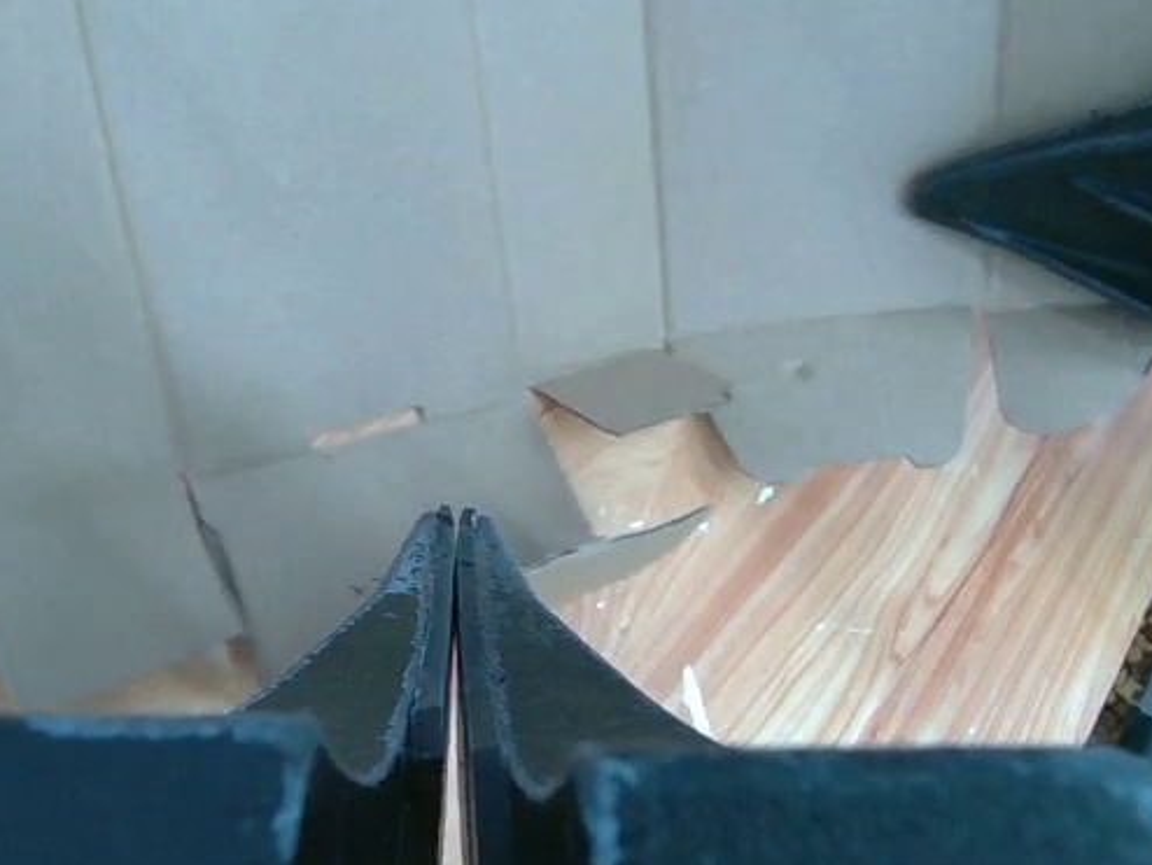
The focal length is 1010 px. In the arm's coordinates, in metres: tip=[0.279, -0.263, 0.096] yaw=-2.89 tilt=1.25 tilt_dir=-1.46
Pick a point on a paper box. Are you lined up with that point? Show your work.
Paper box: pixel (369, 138)
Where the gripper would land if it went straight down: (306, 612)
Error right in the picture ≈ -0.002 m
Error up in the picture ≈ 0.098 m
Picture right, in the arm's axes = (cos(yaw), sin(yaw)) = (cos(-2.89), sin(-2.89)) = (-0.969, -0.249)
Picture up, in the arm's axes = (-sin(yaw), cos(yaw)) = (0.249, -0.969)
Move = error right × picture right + error up × picture up = -0.002 × (-0.969, -0.249) + 0.098 × (0.249, -0.969) = (0.026, -0.094) m
Goal = tip + move = (0.279, -0.263) + (0.026, -0.094) = (0.305, -0.357) m
Length of the move = √(0.026² + (-0.094)²) = 0.098 m
Lined up (within 0.02 m)? 0.098 ≥ 0.02, so no
